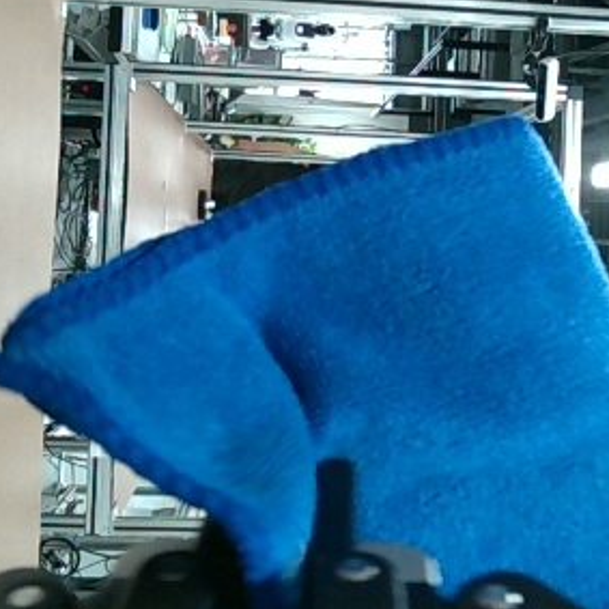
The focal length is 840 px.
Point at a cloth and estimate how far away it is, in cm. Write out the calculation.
Location: (403, 313)
Endpoints: (273, 597), (382, 149)
Apparent span = sqrt((382 - 273)**2 + (597 - 149)**2) = 461 px
Real span ~ 7.9 cm
Distance from the camera = focal length * real span / apparent span = 840 * 7.9 / 461 = 14.4 cm
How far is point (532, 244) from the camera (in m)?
0.16
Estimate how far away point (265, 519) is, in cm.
12.2
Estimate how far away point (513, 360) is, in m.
0.16
